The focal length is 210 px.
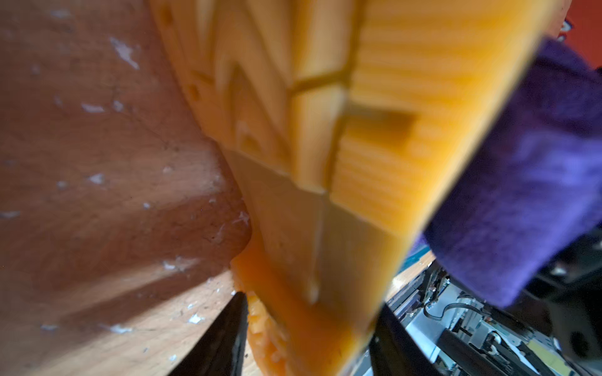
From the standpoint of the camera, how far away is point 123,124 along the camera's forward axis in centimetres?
6.6

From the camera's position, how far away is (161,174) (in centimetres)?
7.7

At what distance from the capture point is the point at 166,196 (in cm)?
8.0

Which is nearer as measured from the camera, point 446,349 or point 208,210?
point 208,210

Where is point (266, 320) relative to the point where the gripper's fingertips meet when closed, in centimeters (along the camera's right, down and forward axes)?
(-1.7, 0.8, 0.0)

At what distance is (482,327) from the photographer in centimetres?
103.2

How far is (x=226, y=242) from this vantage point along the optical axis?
0.333ft

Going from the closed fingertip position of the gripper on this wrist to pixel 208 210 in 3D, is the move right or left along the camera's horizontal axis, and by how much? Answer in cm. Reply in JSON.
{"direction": "left", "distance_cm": 4.1}

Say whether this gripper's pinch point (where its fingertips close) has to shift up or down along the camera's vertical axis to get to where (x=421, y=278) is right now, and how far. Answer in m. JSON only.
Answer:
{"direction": "down", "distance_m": 0.091}

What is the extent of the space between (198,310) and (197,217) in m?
0.048

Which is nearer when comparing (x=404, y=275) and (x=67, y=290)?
(x=67, y=290)

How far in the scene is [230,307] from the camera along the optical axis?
8.5 cm

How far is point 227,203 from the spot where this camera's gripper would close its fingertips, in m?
0.054

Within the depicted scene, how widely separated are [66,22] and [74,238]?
2.30 inches

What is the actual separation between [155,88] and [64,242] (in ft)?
0.177

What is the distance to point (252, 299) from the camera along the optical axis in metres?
0.096

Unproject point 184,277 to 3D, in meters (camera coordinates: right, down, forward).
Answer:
(-0.053, 0.040, 0.094)

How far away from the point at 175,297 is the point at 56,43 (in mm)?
92

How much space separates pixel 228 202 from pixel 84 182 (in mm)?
46

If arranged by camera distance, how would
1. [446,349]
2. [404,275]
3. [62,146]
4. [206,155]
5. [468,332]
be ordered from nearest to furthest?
[62,146] → [206,155] → [404,275] → [446,349] → [468,332]

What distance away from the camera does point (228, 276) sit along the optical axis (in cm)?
10.8

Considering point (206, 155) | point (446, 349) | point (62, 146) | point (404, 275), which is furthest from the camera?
point (446, 349)

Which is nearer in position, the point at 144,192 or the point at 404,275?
the point at 144,192

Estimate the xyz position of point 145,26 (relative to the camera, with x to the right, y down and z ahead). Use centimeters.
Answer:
(-4.7, -4.3, 6.3)

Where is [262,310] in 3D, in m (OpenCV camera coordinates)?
(-0.019, 0.053, 0.094)

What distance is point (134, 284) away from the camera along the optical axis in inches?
3.26
